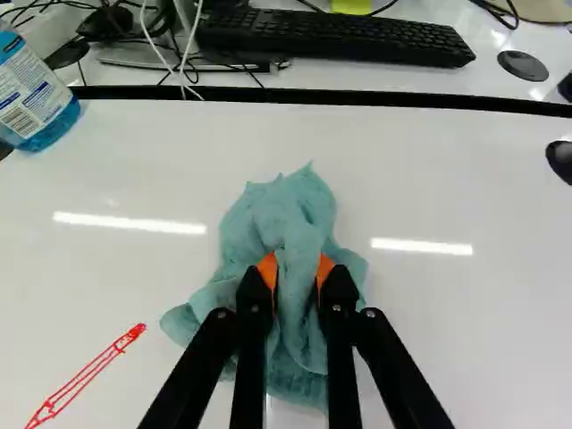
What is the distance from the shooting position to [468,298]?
0.197 metres

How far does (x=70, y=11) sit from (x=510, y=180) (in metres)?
0.751

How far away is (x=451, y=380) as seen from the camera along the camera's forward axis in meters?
0.168

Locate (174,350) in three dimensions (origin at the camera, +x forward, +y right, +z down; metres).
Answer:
(0.178, -0.101, 0.109)

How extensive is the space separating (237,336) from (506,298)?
0.245 metres

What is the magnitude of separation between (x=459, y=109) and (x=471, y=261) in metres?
0.236

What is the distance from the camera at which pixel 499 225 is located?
0.230 metres

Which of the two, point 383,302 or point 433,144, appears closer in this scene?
point 383,302

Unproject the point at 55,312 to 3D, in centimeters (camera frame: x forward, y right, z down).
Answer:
(18.9, -22.0, 8.3)

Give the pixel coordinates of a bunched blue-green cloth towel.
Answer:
(290, 214)

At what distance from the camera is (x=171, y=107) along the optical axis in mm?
308

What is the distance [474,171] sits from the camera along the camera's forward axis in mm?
262

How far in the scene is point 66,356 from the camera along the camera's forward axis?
17.4 centimetres

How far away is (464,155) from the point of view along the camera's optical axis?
0.892 feet

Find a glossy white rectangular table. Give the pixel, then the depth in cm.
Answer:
[465,192], 24.9 cm

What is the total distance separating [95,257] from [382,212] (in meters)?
0.305

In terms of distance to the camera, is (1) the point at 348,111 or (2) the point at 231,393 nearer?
(2) the point at 231,393

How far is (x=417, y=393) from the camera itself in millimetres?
84

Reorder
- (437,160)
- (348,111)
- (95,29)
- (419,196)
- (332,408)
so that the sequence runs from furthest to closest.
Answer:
(95,29) > (348,111) > (437,160) > (419,196) > (332,408)
